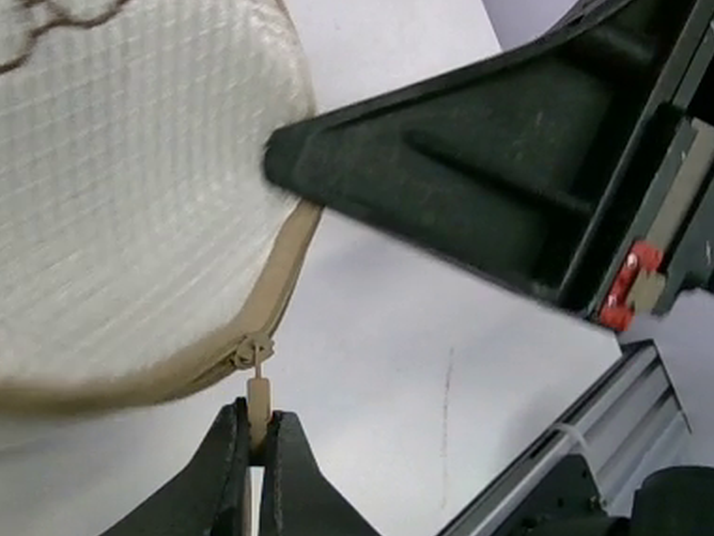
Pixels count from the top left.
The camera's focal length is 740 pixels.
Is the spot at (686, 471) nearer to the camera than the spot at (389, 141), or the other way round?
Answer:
the spot at (389, 141)
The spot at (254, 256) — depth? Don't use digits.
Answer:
sixteen centimetres
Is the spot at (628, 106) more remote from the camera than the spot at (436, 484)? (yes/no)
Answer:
no
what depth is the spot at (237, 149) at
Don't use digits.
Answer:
seventeen centimetres
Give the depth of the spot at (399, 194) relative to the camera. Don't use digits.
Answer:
nineteen centimetres
